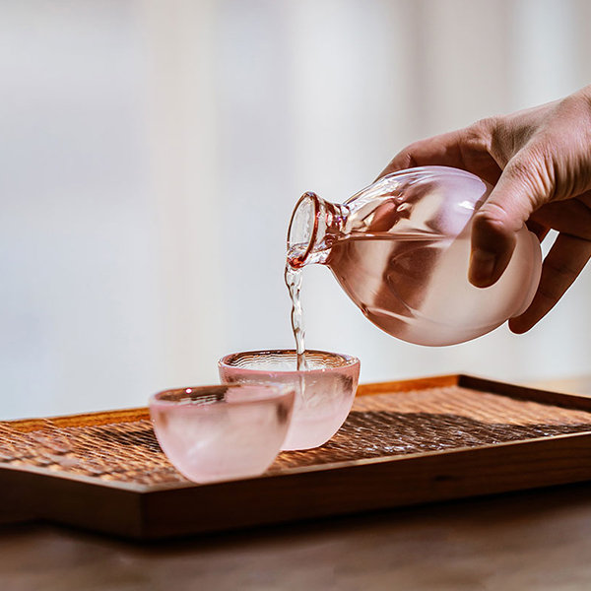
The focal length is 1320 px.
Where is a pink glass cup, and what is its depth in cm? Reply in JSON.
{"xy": [222, 428], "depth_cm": 54.5}
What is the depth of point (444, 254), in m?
0.636
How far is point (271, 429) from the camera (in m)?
0.555
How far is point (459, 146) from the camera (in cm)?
78.0
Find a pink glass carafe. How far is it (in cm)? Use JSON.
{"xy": [414, 255], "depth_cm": 63.7}
